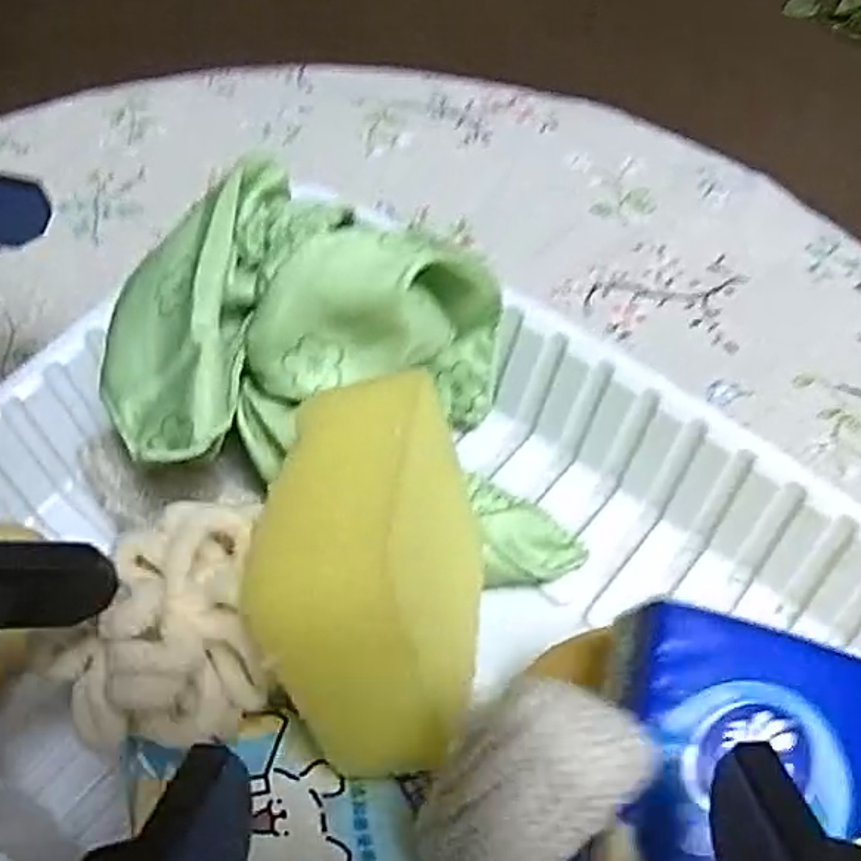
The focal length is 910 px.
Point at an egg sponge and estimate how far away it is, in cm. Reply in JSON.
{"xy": [364, 566], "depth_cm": 14.4}
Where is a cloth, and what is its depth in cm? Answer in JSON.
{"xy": [272, 300], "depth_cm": 19.8}
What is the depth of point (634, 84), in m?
1.11
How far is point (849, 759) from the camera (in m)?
0.15
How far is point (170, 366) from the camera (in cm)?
18.7
